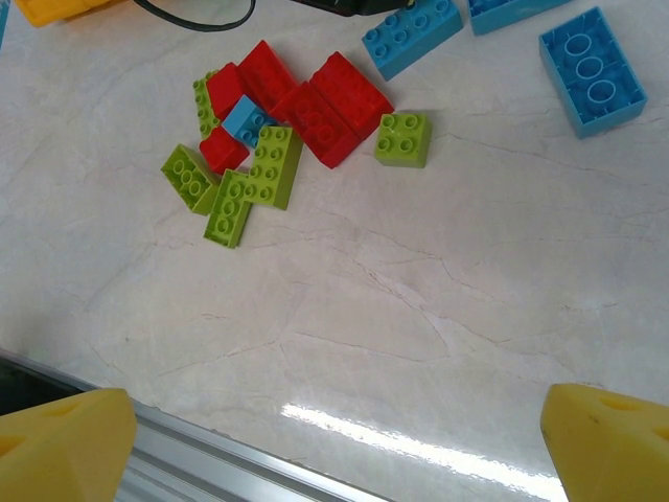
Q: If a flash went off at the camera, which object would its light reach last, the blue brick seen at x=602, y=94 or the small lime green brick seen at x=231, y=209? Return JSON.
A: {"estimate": "the small lime green brick"}
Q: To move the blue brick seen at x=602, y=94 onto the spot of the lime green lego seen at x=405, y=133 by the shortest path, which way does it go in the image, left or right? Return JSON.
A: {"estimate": "left"}
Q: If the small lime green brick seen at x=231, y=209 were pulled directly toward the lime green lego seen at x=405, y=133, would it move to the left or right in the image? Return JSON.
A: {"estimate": "right"}
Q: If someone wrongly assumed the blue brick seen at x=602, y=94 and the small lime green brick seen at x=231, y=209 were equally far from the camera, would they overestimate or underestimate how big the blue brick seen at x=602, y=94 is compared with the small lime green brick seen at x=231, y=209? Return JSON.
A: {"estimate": "overestimate"}
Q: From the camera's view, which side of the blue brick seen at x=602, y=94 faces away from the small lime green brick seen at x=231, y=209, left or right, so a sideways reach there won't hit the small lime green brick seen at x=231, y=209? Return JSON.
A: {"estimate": "right"}
